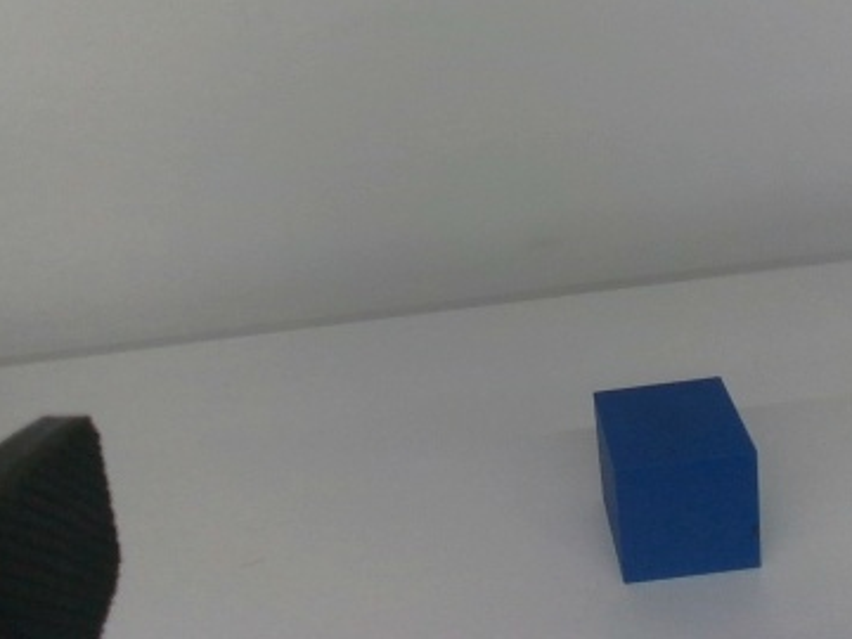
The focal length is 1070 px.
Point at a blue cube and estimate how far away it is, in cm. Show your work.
Pixel: (678, 476)
Endpoints: (668, 385), (692, 575)
Apparent size = sqrt((692 - 668)^2 + (575 - 385)^2) = 192 px
True size ≈ 6.9 cm
Distance = focal length * true size / apparent size = 1070 * 6.9 / 192 = 38.5 cm
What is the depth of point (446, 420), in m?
0.51
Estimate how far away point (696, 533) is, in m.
0.38
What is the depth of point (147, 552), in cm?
44.2
